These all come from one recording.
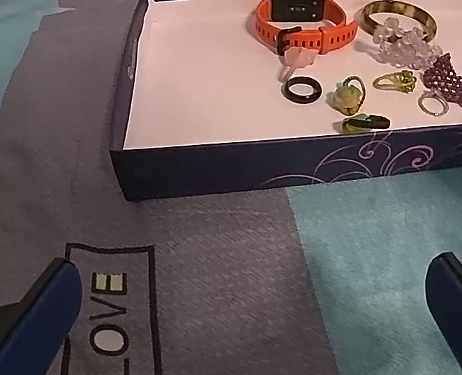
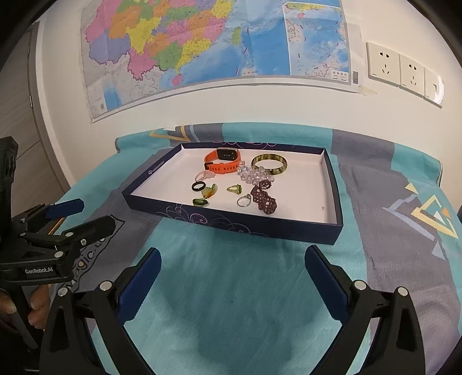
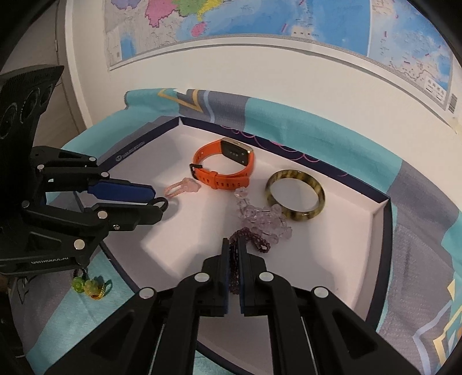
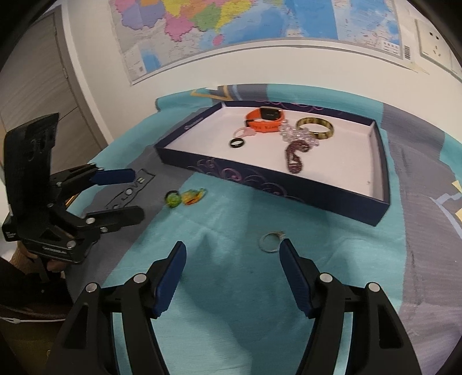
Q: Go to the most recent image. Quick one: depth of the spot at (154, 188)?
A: 22.6 cm.
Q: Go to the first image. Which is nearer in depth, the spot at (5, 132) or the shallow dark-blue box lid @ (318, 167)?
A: The shallow dark-blue box lid @ (318, 167).
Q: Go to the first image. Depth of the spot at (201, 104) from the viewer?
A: 24.6 cm.
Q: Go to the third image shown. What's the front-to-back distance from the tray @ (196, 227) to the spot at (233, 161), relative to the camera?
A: 5.8 cm.
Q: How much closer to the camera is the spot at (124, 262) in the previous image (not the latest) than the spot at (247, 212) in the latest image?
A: 4.0 cm.
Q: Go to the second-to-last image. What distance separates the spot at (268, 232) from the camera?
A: 13.6 cm.
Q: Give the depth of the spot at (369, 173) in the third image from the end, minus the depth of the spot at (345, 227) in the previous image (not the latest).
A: 10.4 cm.
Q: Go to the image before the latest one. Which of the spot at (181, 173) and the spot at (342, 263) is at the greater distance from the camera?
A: The spot at (181, 173).
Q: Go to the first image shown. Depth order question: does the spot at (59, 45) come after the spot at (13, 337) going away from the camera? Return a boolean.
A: True
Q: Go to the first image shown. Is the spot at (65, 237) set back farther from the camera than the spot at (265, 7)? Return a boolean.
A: False
